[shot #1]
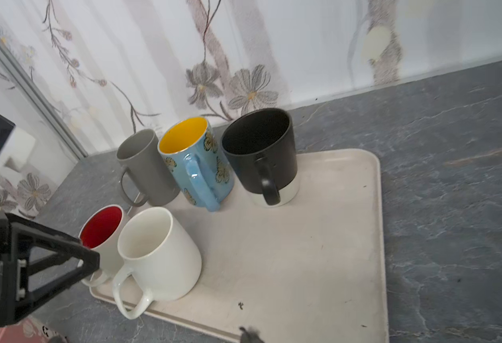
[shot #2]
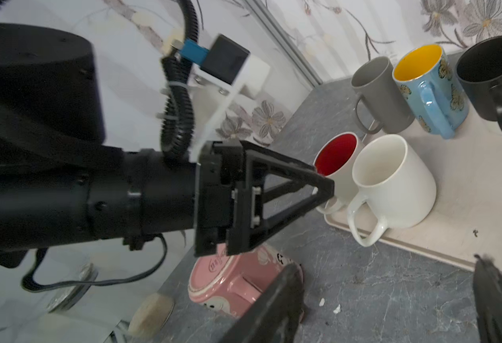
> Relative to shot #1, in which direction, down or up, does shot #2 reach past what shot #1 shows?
Down.
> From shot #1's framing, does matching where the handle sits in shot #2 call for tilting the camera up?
No.
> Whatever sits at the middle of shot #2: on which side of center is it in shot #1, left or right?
Left.
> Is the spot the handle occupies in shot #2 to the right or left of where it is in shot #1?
Right.
